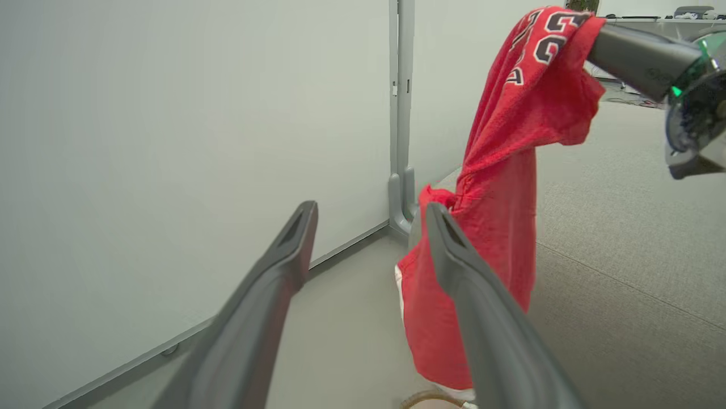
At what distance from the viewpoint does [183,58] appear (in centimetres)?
41.5

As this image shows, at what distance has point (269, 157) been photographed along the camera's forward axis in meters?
0.57

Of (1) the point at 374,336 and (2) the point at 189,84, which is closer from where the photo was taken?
(2) the point at 189,84

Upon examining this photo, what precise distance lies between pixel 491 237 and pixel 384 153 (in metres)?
0.61

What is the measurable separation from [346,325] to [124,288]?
457 millimetres

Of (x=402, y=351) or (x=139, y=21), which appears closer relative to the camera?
(x=139, y=21)

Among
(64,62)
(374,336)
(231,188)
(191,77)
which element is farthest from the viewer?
(374,336)

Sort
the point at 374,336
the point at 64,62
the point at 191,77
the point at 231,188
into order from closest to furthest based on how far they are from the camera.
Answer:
1. the point at 64,62
2. the point at 191,77
3. the point at 231,188
4. the point at 374,336

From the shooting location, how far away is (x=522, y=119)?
15.7 cm

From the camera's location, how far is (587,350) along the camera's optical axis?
0.37 meters

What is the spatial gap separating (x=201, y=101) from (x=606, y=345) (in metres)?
0.70

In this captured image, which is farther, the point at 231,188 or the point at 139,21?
the point at 231,188

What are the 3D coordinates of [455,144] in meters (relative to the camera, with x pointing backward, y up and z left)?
(-0.997, 0.178, -0.332)

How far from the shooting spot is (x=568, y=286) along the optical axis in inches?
14.83

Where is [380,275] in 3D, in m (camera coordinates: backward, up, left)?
(-0.799, -0.238, -0.050)

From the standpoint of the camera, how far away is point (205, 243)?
0.54 m

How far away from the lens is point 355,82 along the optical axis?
2.096ft

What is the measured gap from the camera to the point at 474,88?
3.109 feet

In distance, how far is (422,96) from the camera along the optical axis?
2.627 feet

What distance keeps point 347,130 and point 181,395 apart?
0.65 m

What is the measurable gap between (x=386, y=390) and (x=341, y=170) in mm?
491

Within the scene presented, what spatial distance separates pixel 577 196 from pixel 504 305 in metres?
0.51

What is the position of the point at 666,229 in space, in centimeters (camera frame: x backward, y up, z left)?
(-37.3, -5.3, -43.5)
